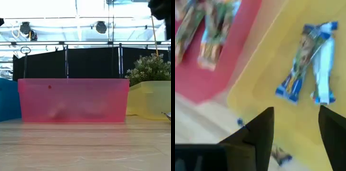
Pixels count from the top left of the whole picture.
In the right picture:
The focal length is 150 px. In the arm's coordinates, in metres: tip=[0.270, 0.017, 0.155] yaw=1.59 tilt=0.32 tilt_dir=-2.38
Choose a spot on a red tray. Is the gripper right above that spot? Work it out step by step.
Red tray: pixel (204, 83)
Where the gripper would land: (307, 87)
Gap right in the picture ≈ -0.198 m
Gap up in the picture ≈ 0.001 m
Picture right, in the arm's axes = (cos(yaw), sin(yaw)) = (cos(1.59), sin(1.59)) = (-0.019, 1.000)
Picture up, in the arm's axes = (-sin(yaw), cos(yaw)) = (-1.000, -0.019)
Move = gap right × picture right + gap up × picture up = -0.198 × (-0.019, 1.000) + 0.001 × (-1.000, -0.019) = (0.003, -0.198) m
Target = tip + move = (0.270, 0.017) + (0.003, -0.198) = (0.273, -0.181) m
Length of the move = √(0.003² + (-0.198)²) = 0.198 m
Lined up (within 0.02 m)? 0.198 ≥ 0.02, so no
